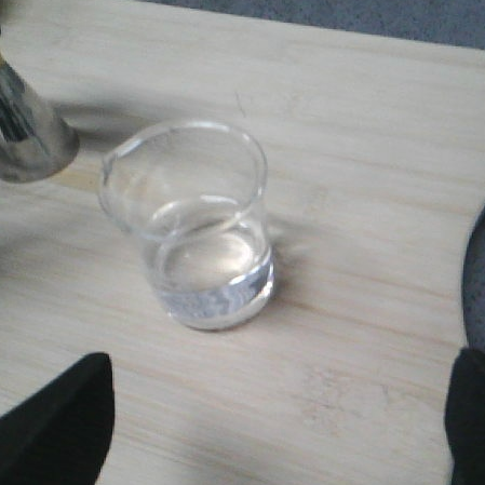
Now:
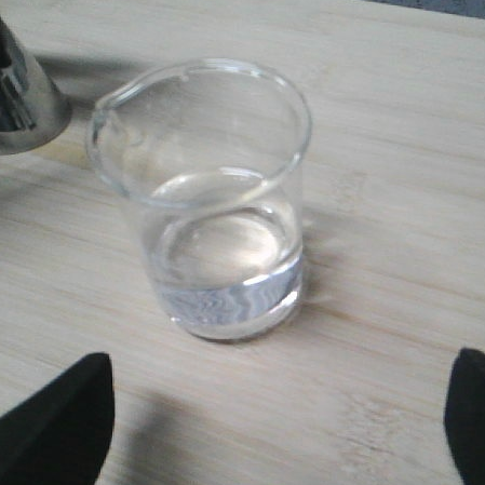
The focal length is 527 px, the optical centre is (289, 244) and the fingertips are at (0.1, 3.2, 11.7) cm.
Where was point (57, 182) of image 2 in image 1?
[71, 205]
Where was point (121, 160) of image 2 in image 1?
[123, 197]
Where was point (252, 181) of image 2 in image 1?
[228, 206]
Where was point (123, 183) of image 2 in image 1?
[130, 219]
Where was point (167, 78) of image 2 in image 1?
[157, 134]
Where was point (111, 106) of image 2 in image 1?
[115, 160]
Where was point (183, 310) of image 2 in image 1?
[177, 308]
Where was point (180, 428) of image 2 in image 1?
[179, 397]
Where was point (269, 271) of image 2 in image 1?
[245, 273]
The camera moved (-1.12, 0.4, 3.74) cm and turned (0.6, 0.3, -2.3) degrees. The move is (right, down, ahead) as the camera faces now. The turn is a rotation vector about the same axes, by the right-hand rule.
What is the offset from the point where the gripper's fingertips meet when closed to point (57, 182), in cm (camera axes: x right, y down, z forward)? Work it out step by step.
In image 1: (71, 205)
Lens distortion: small
With the camera's turn undone = (71, 205) rotated by (-0.6, -0.3, 2.3) degrees = (70, 202)
Disparity in y = 202 - 182 = 20 px
Pixels from centre = 202 - 244 = -42 px
Depth = (focal length * move down - pixels from centre * move ahead) / disparity = (527 * 0.4 - (-42) * 3.74) / 20 = (210.8 - (-157.08)) / 20 = 367.88 / 20 = 18.4 cm
Right of the camera = (x - centre x) * depth / focal length = (57 - 289) * 18.4 / 527 = -8.1 cm
Down from the camera = (y - centre y) * depth / focal length = (182 - 244) * 18.4 / 527 = -2.2 cm
From the fingertips = (right, down, depth) - fingertips = (-8.1, -2.2, 18.4) - (0.1, 3.2, 11.7) = (-8.2, -5.4, 6.7) cm
If I closed now, would that point be between the fingertips? no
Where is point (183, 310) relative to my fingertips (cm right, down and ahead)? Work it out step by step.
In image 1: (177, 308)
Lens distortion: small, but the shift is too small to rely on once the turn is undone
Depth ≈ 14.1 cm
Right of the camera = (x - centre x) * depth / focal length = (183 - 289) * 14.1 / 527 = -2.8 cm
Down from the camera = (y - centre y) * depth / focal length = (310 - 244) * 14.1 / 527 = 1.8 cm
From the fingertips = (right, down, depth) - fingertips = (-2.8, 1.8, 14.1) - (0.1, 3.2, 11.7) = (-2.9, -1.4, 2.4) cm
If I closed now, would that point be between the fingertips? no
